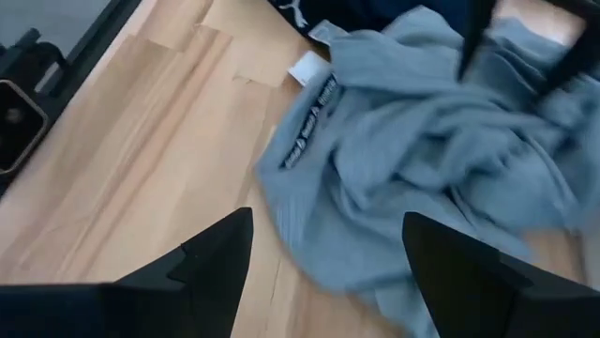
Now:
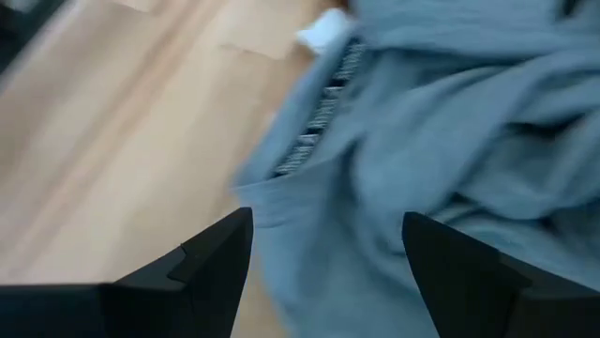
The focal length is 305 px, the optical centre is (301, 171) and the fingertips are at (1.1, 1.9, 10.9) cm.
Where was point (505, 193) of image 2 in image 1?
[422, 174]
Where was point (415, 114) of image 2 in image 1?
[369, 128]
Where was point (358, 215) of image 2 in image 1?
[341, 189]
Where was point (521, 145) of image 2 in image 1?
[428, 147]
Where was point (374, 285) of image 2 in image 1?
[353, 235]
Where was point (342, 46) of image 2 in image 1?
[321, 83]
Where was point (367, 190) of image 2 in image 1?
[344, 175]
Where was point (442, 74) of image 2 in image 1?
[383, 102]
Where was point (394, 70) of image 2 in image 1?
[354, 100]
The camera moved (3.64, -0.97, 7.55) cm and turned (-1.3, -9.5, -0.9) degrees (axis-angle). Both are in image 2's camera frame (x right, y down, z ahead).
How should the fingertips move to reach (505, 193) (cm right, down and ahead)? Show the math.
Match in image 1: (422, 174)
Lens distortion: small
Corrected for the turn = (422, 174) rotated by (1.3, 9.5, 0.9) degrees = (485, 170)
Shift in y = 170 - 193 = -23 px
Pixels from centre = 170 - 171 = -1 px
Depth = (focal length · move down - pixels from centre · move ahead) / shift = (305 · (-0.97) - (-1) · 7.55) / (-23) = (-295.85 - (-7.55)) / (-23) = -288.3 / (-23) = 12.5 cm
Right of the camera = (x - centre x) · depth / focal length = (505 - 301) · 12.5 / 305 = 8.4 cm
Down from the camera = (y - centre y) · depth / focal length = (193 - 171) · 12.5 / 305 = 0.9 cm
Offset = (right, down, depth) - fingertips = (8.4, 0.9, 12.5) - (1.1, 1.9, 10.9) = (7.3, -1.0, 1.6) cm
Between the fingers? no
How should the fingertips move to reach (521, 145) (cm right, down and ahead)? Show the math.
Match in image 1: (428, 147)
Lens distortion: small
Corrected for the turn = (428, 147) rotated by (1.3, 9.5, 0.9) degrees = (493, 140)
Shift in x = 493 - 521 = -28 px
Pixels from centre = 493 - 301 = 192 px
Depth = (focal length · move right - pixels from centre · move ahead) / shift = (305 · 3.64 - 192 · 7.55) / (-28) = (1110.2 - 1449.6) / (-28) = -339.4 / (-28) = 12.1 cm
Right of the camera ≈ 8.9 cm
Down from the camera ≈ -1.0 cm
Offset = (right, down, depth) - fingertips = (8.9, -1.0, 12.1) - (1.1, 1.9, 10.9) = (7.8, -2.9, 1.2) cm
Between the fingers? no
